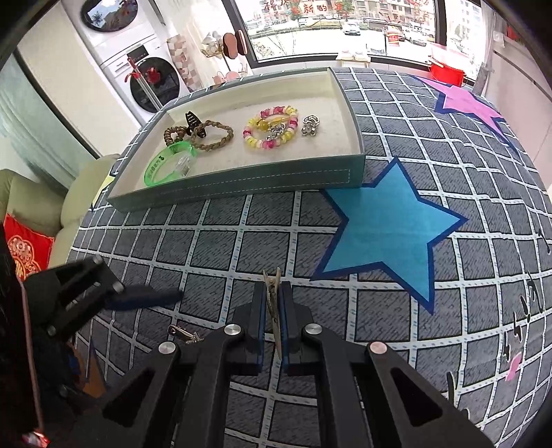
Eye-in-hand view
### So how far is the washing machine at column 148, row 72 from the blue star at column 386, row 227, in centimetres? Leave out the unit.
177.1

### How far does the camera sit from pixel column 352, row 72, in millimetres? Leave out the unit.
270

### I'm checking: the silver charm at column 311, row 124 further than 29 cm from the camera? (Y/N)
N.

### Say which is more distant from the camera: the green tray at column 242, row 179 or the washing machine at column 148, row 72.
washing machine

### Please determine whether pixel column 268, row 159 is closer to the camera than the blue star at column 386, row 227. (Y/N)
N.

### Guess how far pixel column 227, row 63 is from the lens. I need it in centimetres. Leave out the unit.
133.9

